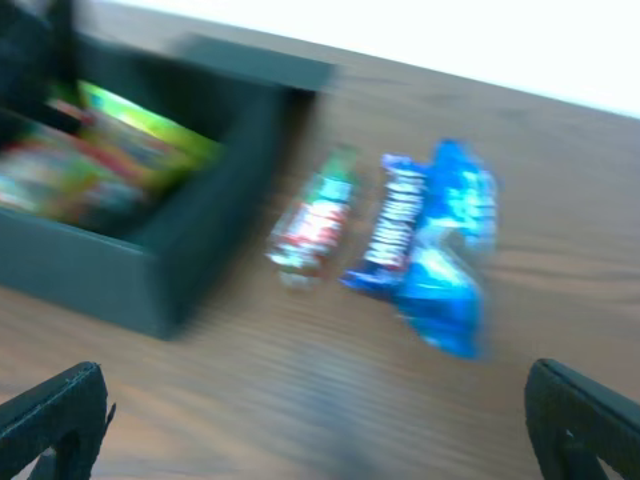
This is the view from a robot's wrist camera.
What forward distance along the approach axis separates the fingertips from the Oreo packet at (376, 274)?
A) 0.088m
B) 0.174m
B
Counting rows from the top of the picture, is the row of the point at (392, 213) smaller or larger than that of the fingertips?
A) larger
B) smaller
B
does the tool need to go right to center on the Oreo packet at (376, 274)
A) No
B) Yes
B
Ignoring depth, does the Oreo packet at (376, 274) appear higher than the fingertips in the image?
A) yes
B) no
A
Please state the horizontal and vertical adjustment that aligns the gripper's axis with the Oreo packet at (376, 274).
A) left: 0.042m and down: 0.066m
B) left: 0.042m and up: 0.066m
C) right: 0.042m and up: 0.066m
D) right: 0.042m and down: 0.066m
D
